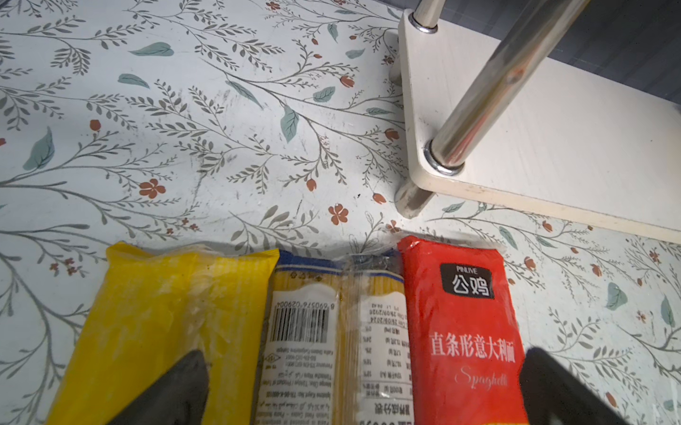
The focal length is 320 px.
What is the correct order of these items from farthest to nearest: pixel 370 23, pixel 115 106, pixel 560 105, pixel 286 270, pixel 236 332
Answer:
pixel 370 23 > pixel 560 105 > pixel 115 106 > pixel 286 270 > pixel 236 332

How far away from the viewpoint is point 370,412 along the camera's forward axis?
0.17m

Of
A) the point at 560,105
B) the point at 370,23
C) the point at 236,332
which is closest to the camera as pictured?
the point at 236,332

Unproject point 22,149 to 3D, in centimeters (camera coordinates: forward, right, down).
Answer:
(21.5, -20.0, -3.9)

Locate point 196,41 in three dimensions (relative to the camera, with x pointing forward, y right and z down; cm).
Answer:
(29.8, -13.4, -15.0)

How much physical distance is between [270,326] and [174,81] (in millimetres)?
207

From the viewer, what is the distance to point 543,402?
3.29 inches

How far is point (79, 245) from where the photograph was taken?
198 millimetres

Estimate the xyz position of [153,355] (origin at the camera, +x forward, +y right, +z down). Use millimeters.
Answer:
(158, -85, 60)

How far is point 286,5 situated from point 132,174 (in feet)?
0.84

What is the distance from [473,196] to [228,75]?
9.12 inches

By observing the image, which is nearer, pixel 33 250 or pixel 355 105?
pixel 33 250

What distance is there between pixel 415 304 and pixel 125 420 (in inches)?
6.55

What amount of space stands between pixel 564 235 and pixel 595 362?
10.6 centimetres

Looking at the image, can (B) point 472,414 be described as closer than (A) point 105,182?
Yes

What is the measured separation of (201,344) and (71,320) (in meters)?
0.07

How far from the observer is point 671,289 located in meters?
0.30

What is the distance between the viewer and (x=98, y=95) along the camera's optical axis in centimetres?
24.5

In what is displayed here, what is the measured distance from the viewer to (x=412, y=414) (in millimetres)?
177

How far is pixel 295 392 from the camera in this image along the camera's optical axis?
0.558 ft

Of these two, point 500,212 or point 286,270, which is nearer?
point 286,270

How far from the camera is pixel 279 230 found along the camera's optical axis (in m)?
0.23

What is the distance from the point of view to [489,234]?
10.95 inches
